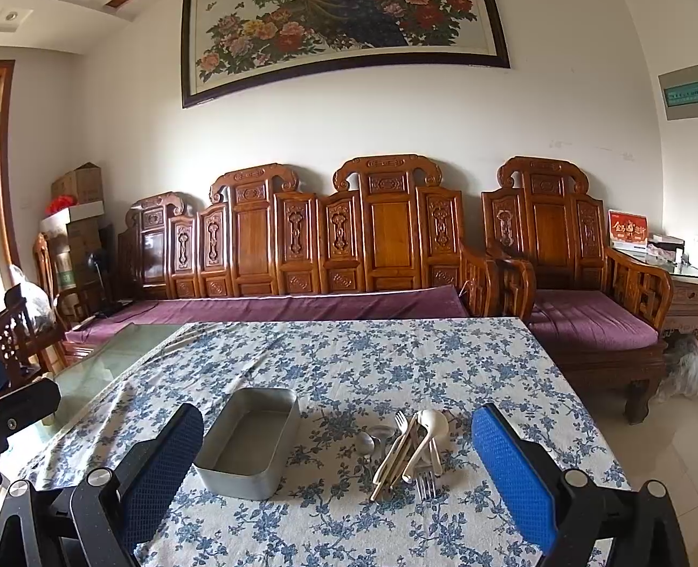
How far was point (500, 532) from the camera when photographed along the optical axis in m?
0.281

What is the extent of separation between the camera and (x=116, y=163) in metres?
1.753

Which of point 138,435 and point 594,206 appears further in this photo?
point 594,206

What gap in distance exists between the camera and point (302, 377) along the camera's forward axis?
2.212 feet

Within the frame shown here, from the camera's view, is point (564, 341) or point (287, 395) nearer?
point (287, 395)

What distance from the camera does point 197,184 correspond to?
5.640 ft

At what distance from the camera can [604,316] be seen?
39.35 inches

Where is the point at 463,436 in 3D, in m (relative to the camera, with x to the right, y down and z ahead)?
(0.184, 0.237, 0.461)

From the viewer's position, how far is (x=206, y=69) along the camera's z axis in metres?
1.502

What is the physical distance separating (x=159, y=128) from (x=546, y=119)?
2183 millimetres

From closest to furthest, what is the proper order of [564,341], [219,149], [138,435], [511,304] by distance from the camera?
[138,435] → [564,341] → [511,304] → [219,149]

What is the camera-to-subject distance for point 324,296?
59.74 inches

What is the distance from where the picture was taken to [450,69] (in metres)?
1.353

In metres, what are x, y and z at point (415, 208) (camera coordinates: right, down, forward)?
(0.308, -0.351, 1.505)

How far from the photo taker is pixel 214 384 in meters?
0.663

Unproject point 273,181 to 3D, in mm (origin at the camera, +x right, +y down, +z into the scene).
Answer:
(-381, -527, 1612)

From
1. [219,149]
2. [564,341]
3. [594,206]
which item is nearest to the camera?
[564,341]

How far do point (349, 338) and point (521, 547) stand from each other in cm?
64.7

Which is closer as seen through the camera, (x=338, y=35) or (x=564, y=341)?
(x=564, y=341)

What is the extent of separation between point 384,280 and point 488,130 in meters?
0.922

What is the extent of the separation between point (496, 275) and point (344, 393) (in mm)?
612

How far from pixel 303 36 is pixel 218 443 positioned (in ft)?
5.996

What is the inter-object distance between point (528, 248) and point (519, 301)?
523mm
